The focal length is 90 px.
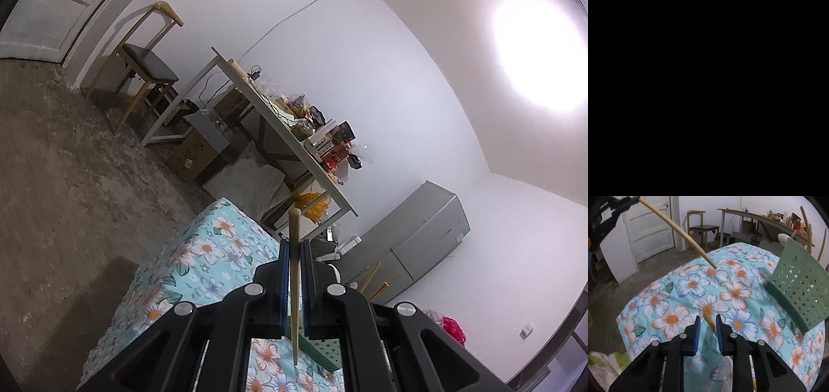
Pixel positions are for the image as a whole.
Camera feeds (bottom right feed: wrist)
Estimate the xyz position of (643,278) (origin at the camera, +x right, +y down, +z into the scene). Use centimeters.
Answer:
(-83.4, -23.2, 99.8)

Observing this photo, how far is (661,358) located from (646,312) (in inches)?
5.09

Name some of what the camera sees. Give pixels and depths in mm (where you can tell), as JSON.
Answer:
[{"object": "wooden chair", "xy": [704, 227], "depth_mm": 1080}, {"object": "floral tablecloth", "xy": [693, 286], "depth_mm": 190}, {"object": "green perforated utensil holder", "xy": [799, 289]}, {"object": "long cluttered table", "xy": [760, 217]}, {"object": "white door", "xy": [648, 226], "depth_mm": 934}, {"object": "white spoon", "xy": [783, 238]}]

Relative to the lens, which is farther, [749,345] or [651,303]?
[651,303]

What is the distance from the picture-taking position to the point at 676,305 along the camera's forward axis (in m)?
0.164

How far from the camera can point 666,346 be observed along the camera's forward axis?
65 mm

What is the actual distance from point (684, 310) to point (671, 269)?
1067 millimetres

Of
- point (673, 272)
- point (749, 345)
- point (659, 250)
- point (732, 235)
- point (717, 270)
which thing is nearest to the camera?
point (749, 345)

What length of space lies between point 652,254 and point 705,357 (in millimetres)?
1784

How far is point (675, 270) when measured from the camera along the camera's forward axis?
243mm

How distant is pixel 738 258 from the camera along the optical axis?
0.270 metres

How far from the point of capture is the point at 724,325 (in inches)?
3.71

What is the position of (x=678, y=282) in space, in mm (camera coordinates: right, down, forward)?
(-64, -29, 197)

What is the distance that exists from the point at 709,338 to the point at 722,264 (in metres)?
0.186

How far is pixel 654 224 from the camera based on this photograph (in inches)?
39.16

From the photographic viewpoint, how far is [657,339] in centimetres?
12.5

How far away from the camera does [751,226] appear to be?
1.270 metres

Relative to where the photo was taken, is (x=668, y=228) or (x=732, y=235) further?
(x=668, y=228)
